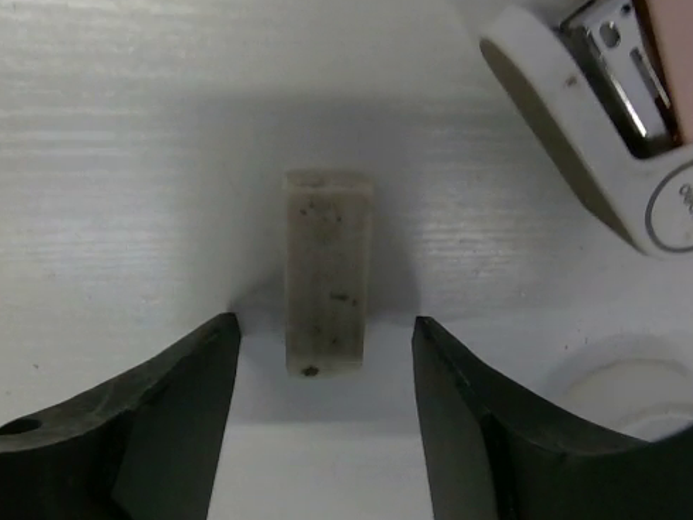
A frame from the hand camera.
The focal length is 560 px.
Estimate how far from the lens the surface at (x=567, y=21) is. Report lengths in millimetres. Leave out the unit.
106

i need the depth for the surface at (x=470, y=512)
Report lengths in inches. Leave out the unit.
3.0

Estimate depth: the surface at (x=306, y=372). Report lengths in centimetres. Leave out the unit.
14.5

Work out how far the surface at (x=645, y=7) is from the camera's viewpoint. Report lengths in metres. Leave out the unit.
0.100

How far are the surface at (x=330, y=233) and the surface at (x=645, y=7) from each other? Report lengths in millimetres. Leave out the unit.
76

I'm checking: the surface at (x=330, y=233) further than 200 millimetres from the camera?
No.

